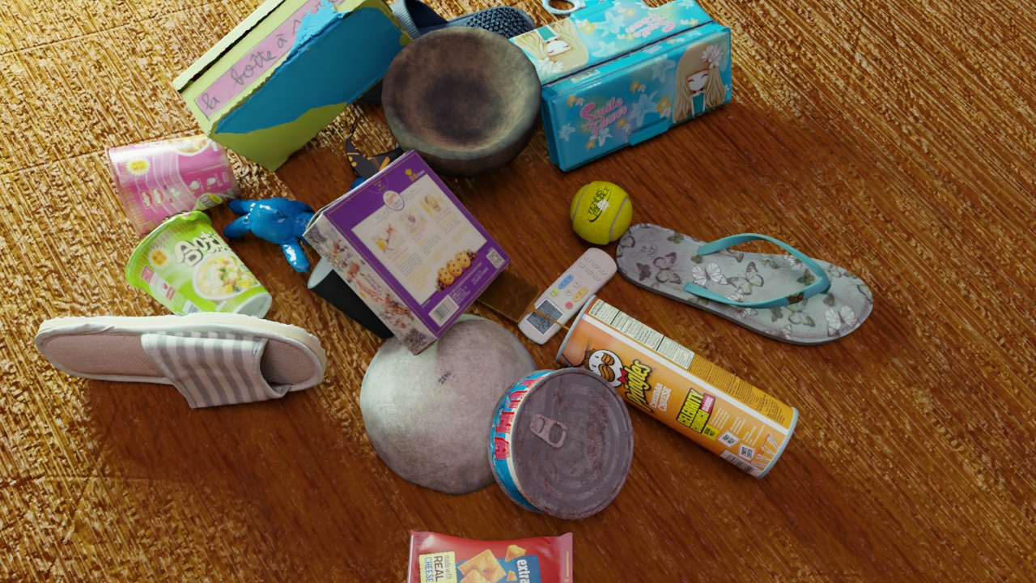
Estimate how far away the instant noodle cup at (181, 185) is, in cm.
77.2
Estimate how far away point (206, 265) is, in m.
0.678
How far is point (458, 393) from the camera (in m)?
0.655
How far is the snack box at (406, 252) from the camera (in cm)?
68.3
